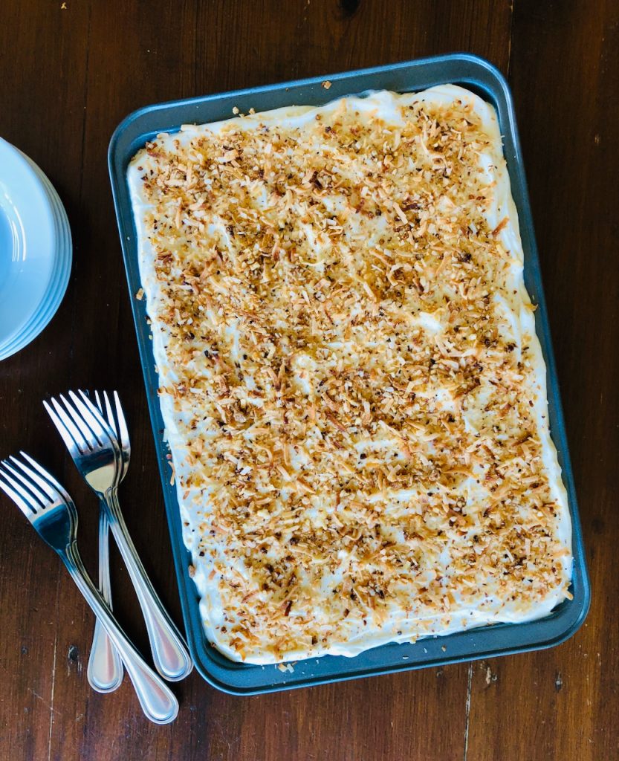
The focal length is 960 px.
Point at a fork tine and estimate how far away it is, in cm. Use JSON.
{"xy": [65, 426], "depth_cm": 63.7}
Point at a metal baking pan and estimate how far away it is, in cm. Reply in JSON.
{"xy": [318, 94], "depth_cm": 60.4}
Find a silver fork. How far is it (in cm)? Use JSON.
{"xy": [100, 640], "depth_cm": 64.8}
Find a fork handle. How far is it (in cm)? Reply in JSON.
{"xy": [150, 603], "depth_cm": 63.9}
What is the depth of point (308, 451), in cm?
59.8
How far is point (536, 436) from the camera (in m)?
0.587
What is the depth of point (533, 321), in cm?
59.1
